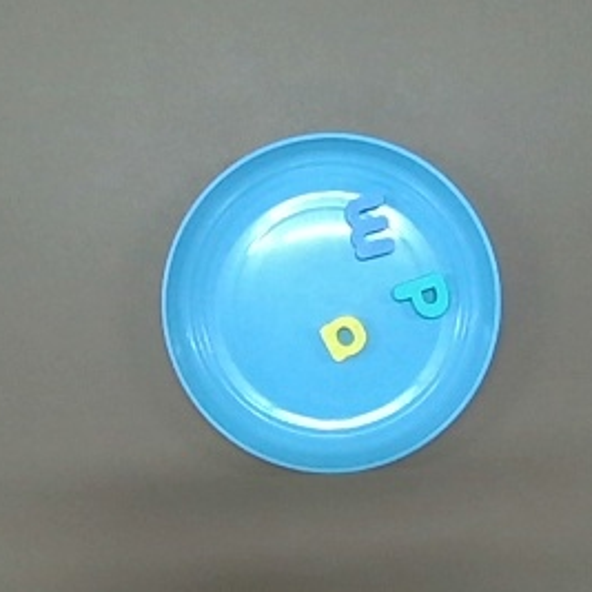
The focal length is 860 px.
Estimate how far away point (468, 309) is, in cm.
51.1
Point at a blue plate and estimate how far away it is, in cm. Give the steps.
Position in the image: (329, 302)
Edges: (162, 302), (499, 302)
Apparent size = 499 − 162 = 337 px
Actual size ≈ 19.7 cm
Distance = focal length × actual size ÷ apparent size = 860 × 19.7 ÷ 337 = 50.3 cm
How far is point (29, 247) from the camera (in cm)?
52.3
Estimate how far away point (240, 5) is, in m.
0.503
